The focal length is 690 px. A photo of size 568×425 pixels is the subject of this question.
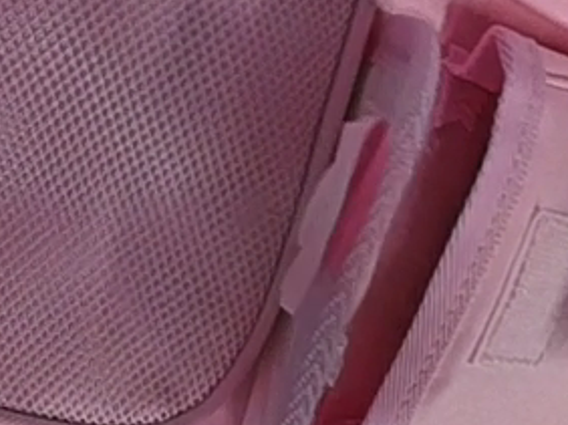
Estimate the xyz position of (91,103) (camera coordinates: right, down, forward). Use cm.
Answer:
(-3.7, -2.1, 12.8)

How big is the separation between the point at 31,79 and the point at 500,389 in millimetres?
137

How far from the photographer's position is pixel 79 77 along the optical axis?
0.13m

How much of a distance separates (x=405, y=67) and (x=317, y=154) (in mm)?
27

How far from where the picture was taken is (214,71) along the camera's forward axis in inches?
5.30

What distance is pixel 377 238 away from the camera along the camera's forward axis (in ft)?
0.45

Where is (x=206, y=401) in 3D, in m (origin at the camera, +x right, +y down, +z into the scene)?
(-0.018, 0.044, 0.155)

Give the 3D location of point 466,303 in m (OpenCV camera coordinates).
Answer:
(0.042, 0.021, 0.153)

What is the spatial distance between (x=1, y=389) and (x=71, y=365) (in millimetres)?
17

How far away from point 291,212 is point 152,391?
5.1 centimetres

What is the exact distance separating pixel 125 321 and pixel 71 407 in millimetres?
24

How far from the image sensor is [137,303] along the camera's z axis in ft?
0.47

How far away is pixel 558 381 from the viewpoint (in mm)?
179

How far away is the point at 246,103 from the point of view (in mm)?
139

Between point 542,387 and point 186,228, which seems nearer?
point 186,228

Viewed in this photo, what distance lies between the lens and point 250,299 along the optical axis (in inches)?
5.93

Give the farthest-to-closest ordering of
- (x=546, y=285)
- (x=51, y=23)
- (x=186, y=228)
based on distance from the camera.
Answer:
(x=546, y=285)
(x=186, y=228)
(x=51, y=23)

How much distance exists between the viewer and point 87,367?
14.1 centimetres

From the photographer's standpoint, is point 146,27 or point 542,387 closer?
point 146,27

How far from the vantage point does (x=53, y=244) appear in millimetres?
133

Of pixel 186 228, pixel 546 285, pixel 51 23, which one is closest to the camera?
pixel 51 23

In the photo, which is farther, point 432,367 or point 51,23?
point 432,367
